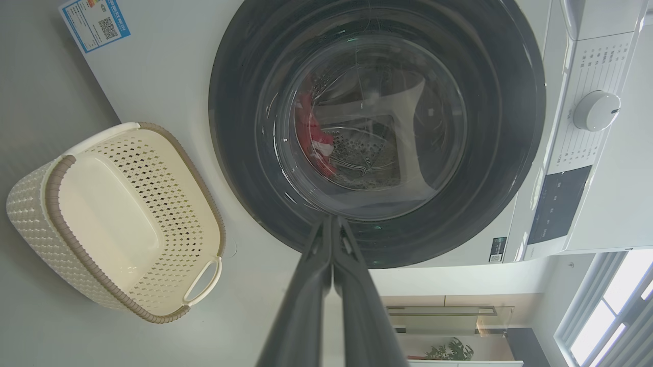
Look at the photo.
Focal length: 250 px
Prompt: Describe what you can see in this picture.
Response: A gripper points towards a white front-loading washing machine with a round dark-rimmed door and some red fabric inside, with a cream basket nearby and a bright window in the background.

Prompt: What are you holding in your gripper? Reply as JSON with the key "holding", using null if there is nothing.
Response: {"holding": null}

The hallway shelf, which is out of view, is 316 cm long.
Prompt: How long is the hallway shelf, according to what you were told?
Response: 316 cm

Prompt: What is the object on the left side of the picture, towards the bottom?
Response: It is a cream-coloured plastic basket with holes in its sides and a brownish rim.

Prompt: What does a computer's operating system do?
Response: It manages the computer's hardware and lets other programs run on it.

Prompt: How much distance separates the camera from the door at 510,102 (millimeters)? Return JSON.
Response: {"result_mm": 287}

